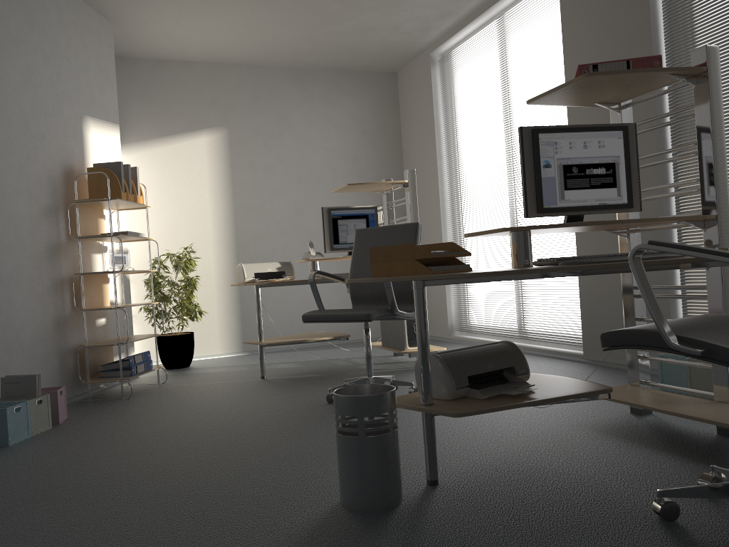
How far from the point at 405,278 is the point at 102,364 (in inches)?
133

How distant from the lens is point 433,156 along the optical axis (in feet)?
21.3

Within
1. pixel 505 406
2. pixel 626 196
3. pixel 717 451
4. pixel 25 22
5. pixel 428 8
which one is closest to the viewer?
pixel 505 406

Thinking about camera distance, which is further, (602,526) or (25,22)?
(25,22)

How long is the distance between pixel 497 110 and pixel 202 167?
294 centimetres

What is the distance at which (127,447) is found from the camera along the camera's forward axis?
3.00 meters

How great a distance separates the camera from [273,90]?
6638 millimetres

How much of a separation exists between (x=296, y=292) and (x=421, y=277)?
472cm

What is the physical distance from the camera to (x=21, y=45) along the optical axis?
13.3ft

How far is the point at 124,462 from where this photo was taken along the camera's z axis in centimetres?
275

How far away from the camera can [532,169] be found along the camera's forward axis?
259 cm

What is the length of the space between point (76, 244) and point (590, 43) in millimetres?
3871

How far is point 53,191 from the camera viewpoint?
4320 millimetres

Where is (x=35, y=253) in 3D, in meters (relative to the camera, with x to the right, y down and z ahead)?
(-2.12, -0.13, 4.08)

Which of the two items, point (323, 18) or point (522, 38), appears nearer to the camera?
point (522, 38)

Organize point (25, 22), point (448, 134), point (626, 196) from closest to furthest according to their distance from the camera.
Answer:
point (626, 196) → point (25, 22) → point (448, 134)

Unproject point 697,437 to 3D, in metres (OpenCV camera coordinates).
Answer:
(1.34, 0.66, 2.54)

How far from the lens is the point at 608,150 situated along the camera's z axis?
8.65 ft

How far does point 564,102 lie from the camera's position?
2841 mm

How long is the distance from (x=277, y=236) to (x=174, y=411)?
3.09 m

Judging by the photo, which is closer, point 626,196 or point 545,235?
point 626,196

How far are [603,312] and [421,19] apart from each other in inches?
122

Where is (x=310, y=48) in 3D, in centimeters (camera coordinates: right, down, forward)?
(-53, -222, 621)
